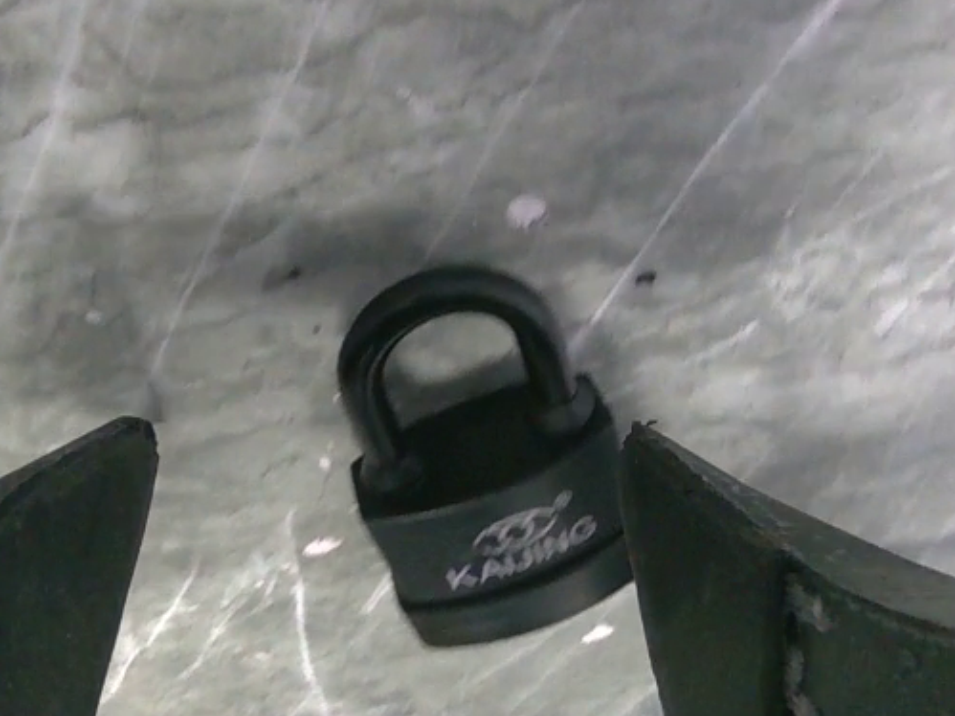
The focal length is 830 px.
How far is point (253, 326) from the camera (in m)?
0.148
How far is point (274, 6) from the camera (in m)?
0.114
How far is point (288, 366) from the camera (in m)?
0.156
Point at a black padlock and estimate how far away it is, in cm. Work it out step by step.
Position in the image: (488, 525)
Endpoints: (350, 479), (614, 422)
Apparent size = √((614 − 350)² + (479 − 422)²) = 270 px
Physical size ≈ 5.4 cm
Depth = focal length × physical size ÷ apparent size = 830 × 5.4 ÷ 270 = 16.6 cm
